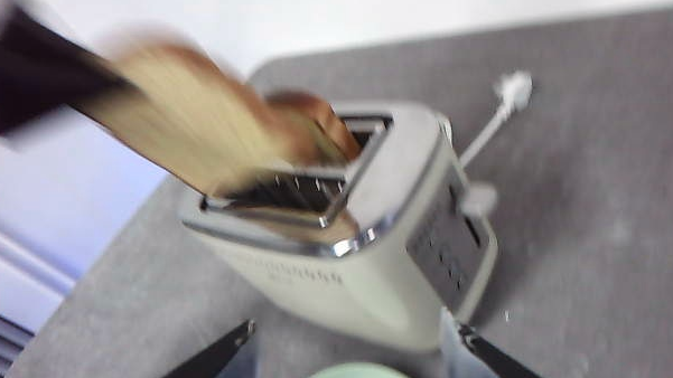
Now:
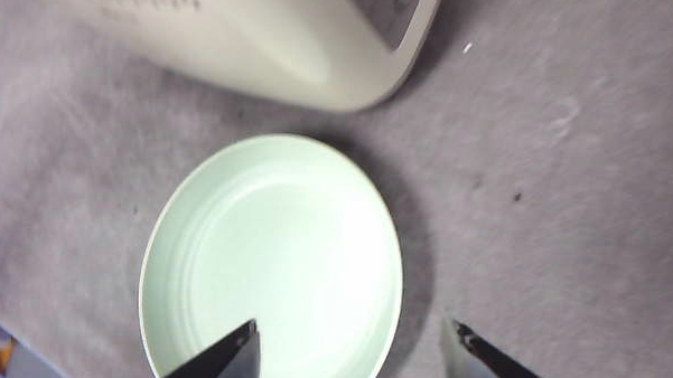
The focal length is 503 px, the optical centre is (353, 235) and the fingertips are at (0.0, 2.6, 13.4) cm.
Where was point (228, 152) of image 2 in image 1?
[323, 375]
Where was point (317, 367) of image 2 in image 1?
out of view
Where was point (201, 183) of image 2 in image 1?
out of view
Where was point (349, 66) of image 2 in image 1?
[424, 322]
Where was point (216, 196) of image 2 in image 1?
out of view
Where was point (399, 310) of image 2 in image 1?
out of view
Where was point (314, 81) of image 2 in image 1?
[399, 329]
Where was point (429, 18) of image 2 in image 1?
[479, 295]
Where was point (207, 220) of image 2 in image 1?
out of view
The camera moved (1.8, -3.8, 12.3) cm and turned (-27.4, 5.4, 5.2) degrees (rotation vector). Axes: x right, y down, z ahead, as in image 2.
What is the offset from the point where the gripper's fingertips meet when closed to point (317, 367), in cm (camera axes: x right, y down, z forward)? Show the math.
Match in image 1: out of view, so can't triangulate
Estimated depth ≈ 32.1 cm
Right of the camera = (x - centre x) · depth / focal length = (317 - 353) · 32.1 / 503 = -2.3 cm
Down from the camera = (y - centre y) · depth / focal length = (367 - 235) · 32.1 / 503 = 8.4 cm
From the fingertips = (right, down, depth) - fingertips = (-2.3, 8.4, 32.1) - (0.0, 2.6, 13.4) = (-2.3, 5.8, 18.7) cm
Between the fingers? no
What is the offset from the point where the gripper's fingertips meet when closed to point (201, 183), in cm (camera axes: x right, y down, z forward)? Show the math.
Match in image 1: out of view, so can't triangulate
Estimated depth ≈ 36.6 cm
Right of the camera = (x - centre x) · depth / focal length = (201 - 353) · 36.6 / 503 = -11.1 cm
Down from the camera = (y - centre y) · depth / focal length = (183 - 235) · 36.6 / 503 = -3.8 cm
From the fingertips = (right, down, depth) - fingertips = (-11.1, -3.8, 36.6) - (0.0, 2.6, 13.4) = (-11.1, -6.4, 23.2) cm
Between the fingers? no
